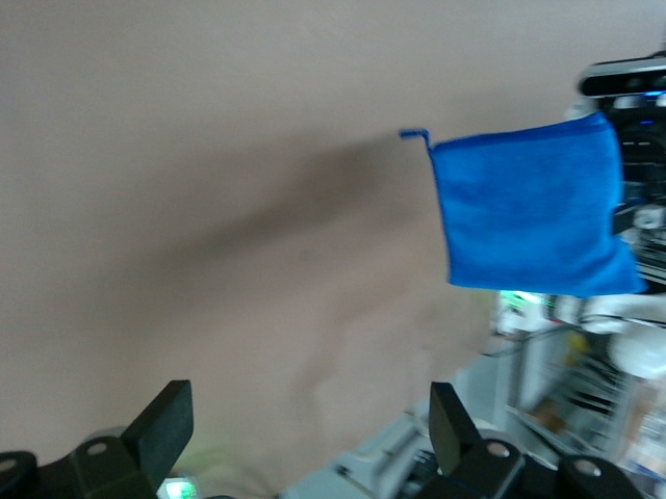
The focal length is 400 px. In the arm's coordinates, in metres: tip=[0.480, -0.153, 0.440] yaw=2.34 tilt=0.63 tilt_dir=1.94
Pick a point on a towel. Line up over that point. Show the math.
Towel: pixel (531, 197)
Spot straight below the gripper: (136, 216)
Gap right in the picture ≈ 0.323 m
Gap up in the picture ≈ 0.035 m
Picture right, in the arm's axes = (cos(yaw), sin(yaw)) = (cos(2.34), sin(2.34)) = (-0.696, 0.718)
Picture up, in the arm's axes = (-sin(yaw), cos(yaw)) = (-0.718, -0.696)
Move = gap right × picture right + gap up × picture up = 0.323 × (-0.696, 0.718) + 0.035 × (-0.718, -0.696) = (-0.250, 0.208) m
New position = tip + move = (0.480, -0.153) + (-0.250, 0.208) = (0.230, 0.055) m
Length of the move = √((-0.250)² + 0.208²) = 0.325 m
Lined up to begin with (within 0.02 m)? 0.325 ≥ 0.02, so no
